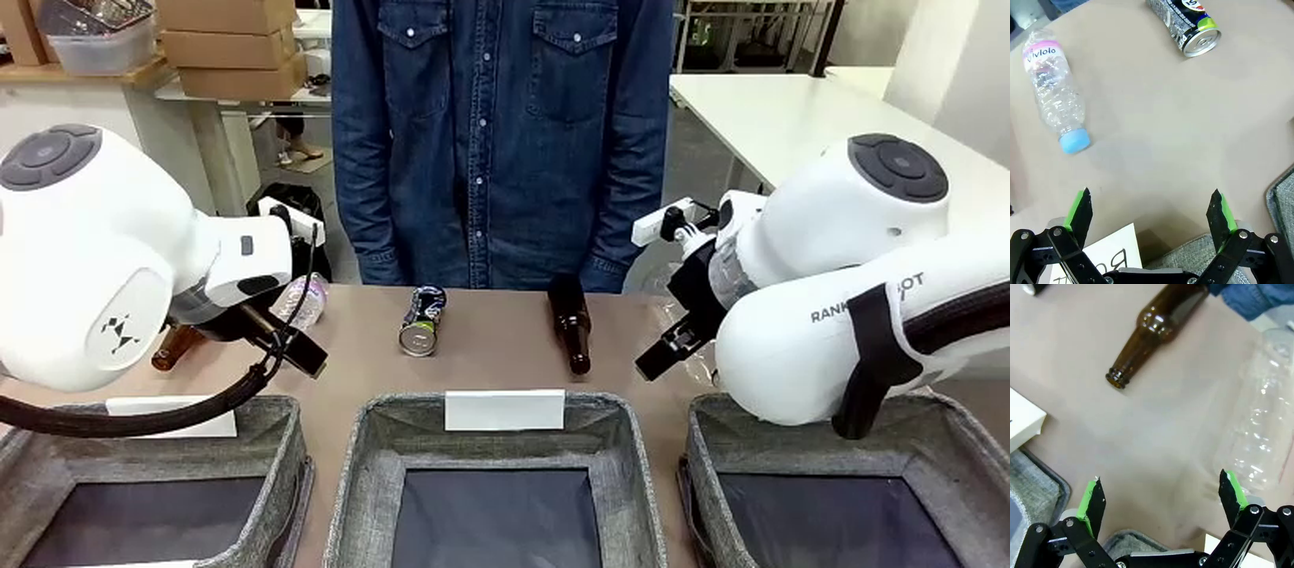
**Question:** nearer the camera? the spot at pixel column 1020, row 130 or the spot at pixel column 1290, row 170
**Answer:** spot at pixel column 1290, row 170

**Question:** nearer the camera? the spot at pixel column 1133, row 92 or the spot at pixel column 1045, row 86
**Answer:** spot at pixel column 1045, row 86

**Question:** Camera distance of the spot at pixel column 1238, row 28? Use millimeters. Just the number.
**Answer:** 250

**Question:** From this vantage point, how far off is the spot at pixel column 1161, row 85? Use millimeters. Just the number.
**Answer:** 250

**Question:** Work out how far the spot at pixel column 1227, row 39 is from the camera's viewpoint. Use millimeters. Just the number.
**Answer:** 250

